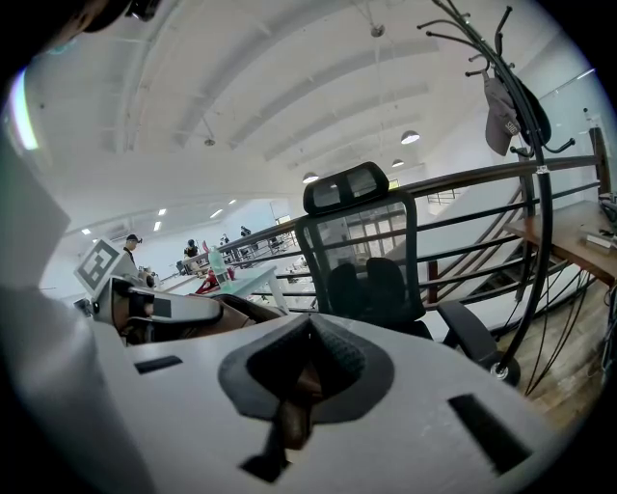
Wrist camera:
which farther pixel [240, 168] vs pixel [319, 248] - Pixel [240, 168]
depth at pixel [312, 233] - 0.641 metres
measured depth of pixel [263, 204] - 5.899 metres
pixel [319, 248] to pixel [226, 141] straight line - 3.986 metres
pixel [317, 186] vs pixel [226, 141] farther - Pixel [226, 141]
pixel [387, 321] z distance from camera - 0.531 metres
